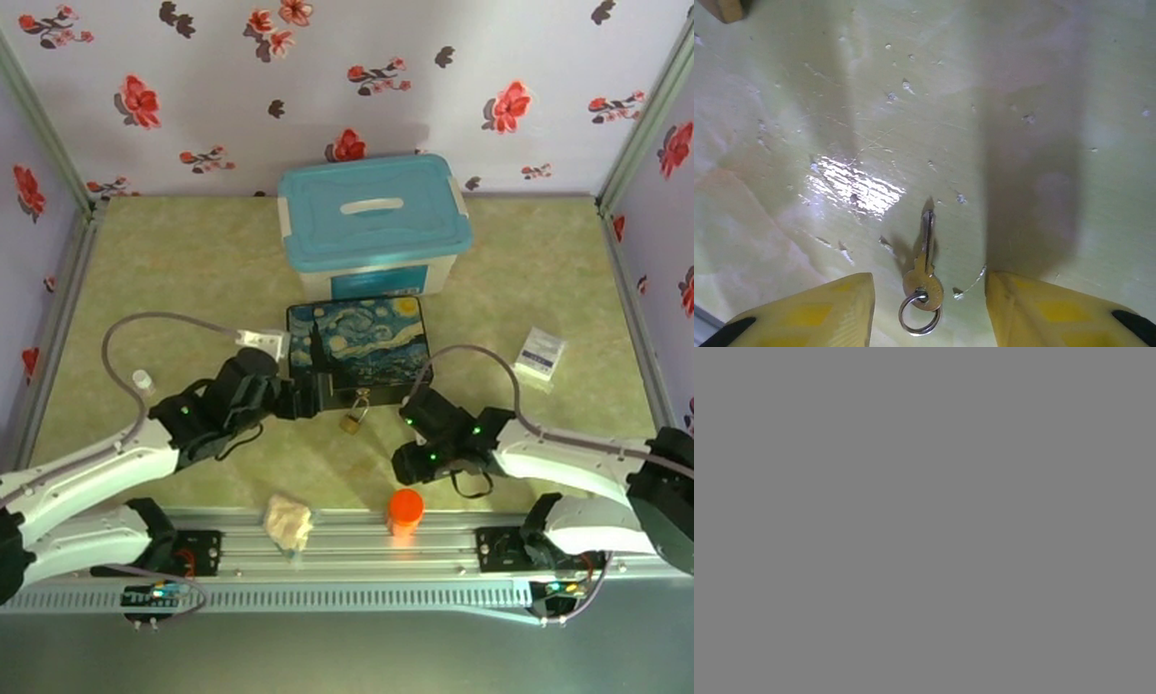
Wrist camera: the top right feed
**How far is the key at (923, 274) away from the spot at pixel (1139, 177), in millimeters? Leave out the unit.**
70

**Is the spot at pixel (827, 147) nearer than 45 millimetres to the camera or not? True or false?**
False

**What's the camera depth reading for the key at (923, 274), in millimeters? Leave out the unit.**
94

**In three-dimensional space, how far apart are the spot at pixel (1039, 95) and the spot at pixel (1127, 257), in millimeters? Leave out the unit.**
53

